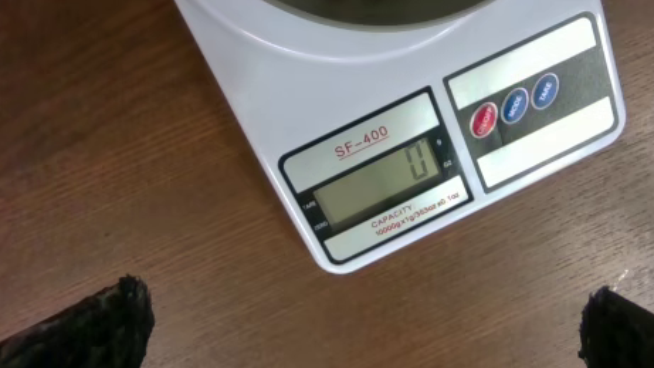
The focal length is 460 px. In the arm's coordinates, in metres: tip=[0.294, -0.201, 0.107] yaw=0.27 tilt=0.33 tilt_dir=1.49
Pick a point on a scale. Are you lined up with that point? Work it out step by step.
Scale: at (389, 162)
Spot straight below the gripper: (345, 195)
Offset right in the picture ≈ 0.018 m
Offset up in the picture ≈ 0.014 m
Picture right, in the arm's axes = (cos(yaw), sin(yaw)) = (cos(0.27), sin(0.27)) = (0.964, 0.267)
Picture up, in the arm's axes = (-sin(yaw), cos(yaw)) = (-0.267, 0.964)
Move = offset right · picture right + offset up · picture up = 0.018 · (0.964, 0.267) + 0.014 · (-0.267, 0.964) = (0.014, 0.018) m
New position = tip + move = (0.294, -0.201) + (0.014, 0.018) = (0.308, -0.183) m
Length of the move = √(0.014² + 0.018²) = 0.023 m
Lined up (within 0.02 m)? 0.023 ≥ 0.02, so no
